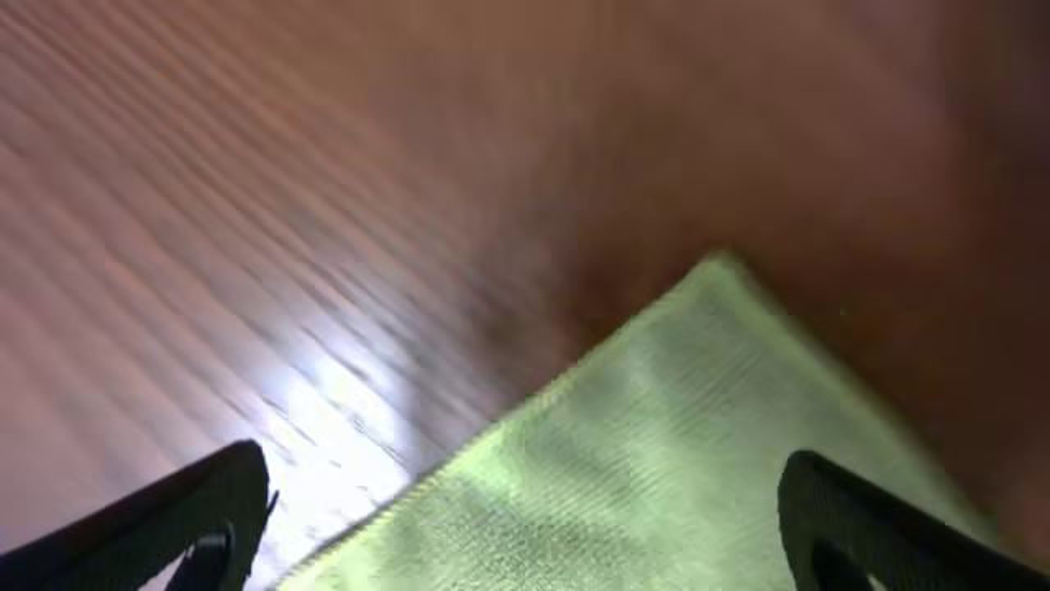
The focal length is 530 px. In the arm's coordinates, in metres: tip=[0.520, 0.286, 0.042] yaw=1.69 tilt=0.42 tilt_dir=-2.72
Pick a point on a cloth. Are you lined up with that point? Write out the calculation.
Cloth: pixel (657, 460)
Spot straight below the gripper: (543, 423)
Error right in the picture: about 0.029 m
Error up in the picture: about -0.009 m
Picture right, in the arm's axes = (cos(yaw), sin(yaw)) = (cos(1.69), sin(1.69)) = (-0.119, 0.993)
Picture up, in the arm's axes = (-sin(yaw), cos(yaw)) = (-0.993, -0.119)
Move = error right * picture right + error up * picture up = 0.029 * (-0.119, 0.993) + (-0.009) * (-0.993, -0.119) = (0.005, 0.030) m
Target = tip + move = (0.520, 0.286) + (0.005, 0.030) = (0.525, 0.316) m
Length of the move = sqrt(0.005^2 + 0.030^2) = 0.030 m
Lined up (within 0.02 m)? 0.030 >= 0.02, so no
